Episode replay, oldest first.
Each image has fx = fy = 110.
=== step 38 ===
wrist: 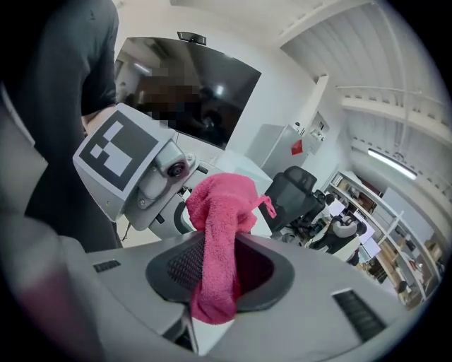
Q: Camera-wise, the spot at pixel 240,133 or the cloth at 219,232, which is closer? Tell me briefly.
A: Looks like the cloth at 219,232.
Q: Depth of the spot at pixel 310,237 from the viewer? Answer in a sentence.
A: I'd say 1.82 meters.
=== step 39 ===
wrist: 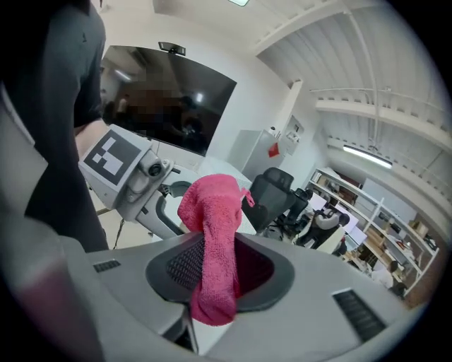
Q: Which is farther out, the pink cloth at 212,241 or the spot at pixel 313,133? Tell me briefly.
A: The spot at pixel 313,133.
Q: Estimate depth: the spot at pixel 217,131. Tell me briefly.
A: 1.46 meters or so.
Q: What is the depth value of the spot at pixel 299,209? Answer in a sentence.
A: It's 1.71 meters away.
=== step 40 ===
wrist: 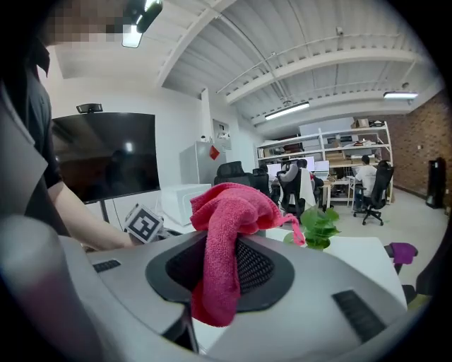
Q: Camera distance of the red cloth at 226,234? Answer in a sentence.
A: The depth is 0.09 meters.
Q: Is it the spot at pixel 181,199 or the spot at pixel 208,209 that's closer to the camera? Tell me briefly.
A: The spot at pixel 208,209, by the look of it.
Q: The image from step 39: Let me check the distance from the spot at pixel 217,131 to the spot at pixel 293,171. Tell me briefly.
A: Approximately 1.78 meters.
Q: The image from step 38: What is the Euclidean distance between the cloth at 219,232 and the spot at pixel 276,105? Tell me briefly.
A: Approximately 1.79 meters.
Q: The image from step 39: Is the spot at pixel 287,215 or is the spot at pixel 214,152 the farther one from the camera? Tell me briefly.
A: Farther: the spot at pixel 287,215
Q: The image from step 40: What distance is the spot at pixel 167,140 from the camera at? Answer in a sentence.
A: That's 1.49 meters.
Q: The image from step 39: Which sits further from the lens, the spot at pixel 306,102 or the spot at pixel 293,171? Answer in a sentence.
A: The farther one is the spot at pixel 293,171.
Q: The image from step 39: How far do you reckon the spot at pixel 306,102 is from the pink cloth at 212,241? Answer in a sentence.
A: My estimate is 2.45 meters.
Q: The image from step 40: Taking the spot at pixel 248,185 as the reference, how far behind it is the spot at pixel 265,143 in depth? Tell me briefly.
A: Something like 2.15 meters.
